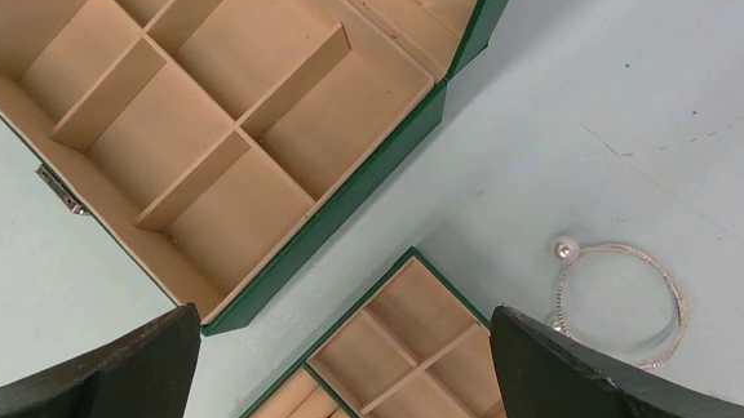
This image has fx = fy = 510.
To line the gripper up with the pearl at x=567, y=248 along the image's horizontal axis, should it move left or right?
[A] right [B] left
[A] right

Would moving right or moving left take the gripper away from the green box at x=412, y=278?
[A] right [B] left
[B] left

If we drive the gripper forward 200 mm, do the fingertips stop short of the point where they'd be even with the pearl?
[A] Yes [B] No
[B] No

